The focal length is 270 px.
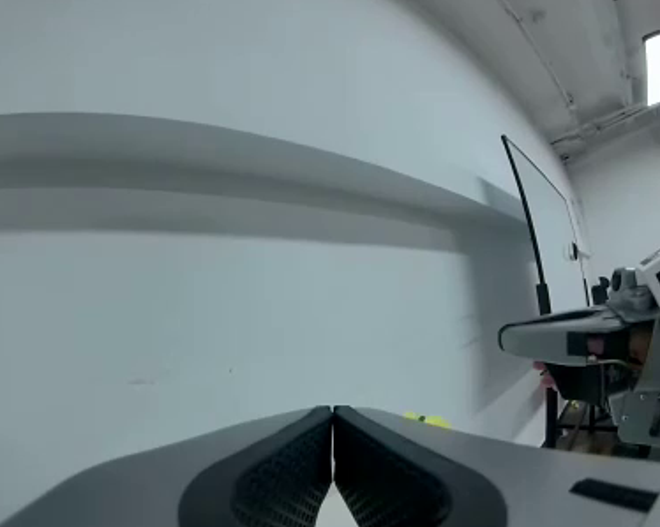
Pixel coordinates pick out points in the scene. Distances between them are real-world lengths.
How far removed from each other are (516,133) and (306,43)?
6.288 feet

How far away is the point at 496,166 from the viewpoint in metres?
1.187

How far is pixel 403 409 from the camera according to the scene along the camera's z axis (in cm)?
70.2

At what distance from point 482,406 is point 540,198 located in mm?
922

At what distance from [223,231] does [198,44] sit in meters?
0.410

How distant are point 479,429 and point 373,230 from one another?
91.2 cm

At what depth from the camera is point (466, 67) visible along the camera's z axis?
145.5 cm

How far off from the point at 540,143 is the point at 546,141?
67.8 cm

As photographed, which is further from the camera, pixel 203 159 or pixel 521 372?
pixel 521 372

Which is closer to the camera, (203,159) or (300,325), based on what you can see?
(203,159)

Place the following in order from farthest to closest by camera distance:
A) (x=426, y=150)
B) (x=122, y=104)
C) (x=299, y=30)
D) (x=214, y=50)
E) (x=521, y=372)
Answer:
(x=521, y=372) → (x=426, y=150) → (x=299, y=30) → (x=214, y=50) → (x=122, y=104)

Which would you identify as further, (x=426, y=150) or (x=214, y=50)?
(x=426, y=150)

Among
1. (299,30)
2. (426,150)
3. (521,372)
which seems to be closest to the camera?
(299,30)

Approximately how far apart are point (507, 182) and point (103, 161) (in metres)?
1.626

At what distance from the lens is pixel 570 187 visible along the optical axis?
3.096 m

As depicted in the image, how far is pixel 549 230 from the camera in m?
0.938

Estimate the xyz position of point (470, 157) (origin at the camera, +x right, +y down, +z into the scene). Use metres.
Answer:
(0.589, -0.448, 1.006)

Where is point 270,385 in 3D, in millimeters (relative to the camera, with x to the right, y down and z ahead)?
(-126, 259, 527)

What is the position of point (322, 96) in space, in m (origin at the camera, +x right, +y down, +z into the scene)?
(-0.019, -0.409, 0.588)

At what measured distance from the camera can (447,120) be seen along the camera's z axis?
977mm

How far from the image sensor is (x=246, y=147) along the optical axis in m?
0.496

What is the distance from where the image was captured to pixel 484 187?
1011 mm

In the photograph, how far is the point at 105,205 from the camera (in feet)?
1.387
